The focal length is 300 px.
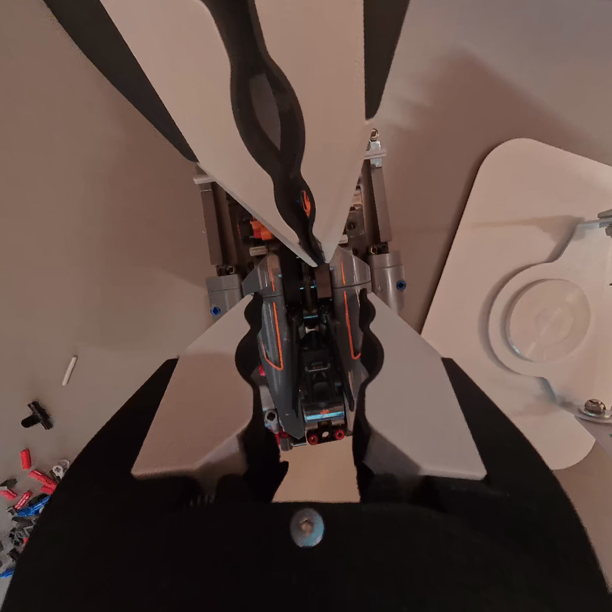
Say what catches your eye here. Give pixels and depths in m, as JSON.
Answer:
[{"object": "black pin", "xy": [36, 415], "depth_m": 0.218}]

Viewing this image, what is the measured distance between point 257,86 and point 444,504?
146 mm

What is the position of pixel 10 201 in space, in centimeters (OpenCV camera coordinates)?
(-20.1, -6.9, 20.9)

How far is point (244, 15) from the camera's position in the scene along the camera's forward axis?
0.090 m

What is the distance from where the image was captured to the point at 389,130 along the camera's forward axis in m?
0.209

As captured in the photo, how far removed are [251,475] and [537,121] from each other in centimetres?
32.7

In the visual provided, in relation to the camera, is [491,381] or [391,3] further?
[491,381]

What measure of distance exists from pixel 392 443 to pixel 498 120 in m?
0.241

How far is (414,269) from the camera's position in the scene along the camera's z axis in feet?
0.720

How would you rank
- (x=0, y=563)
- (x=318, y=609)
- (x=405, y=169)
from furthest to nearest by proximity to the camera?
(x=0, y=563) → (x=405, y=169) → (x=318, y=609)

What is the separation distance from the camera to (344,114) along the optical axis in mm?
88

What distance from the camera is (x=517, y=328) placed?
0.213m

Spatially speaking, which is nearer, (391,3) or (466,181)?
(391,3)

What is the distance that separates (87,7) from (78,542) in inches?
4.60

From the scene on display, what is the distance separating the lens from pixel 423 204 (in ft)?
0.704

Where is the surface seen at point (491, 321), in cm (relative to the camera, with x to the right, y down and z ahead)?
(13.7, 1.3, 21.6)

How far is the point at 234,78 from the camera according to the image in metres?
0.086

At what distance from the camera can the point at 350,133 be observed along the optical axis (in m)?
0.092
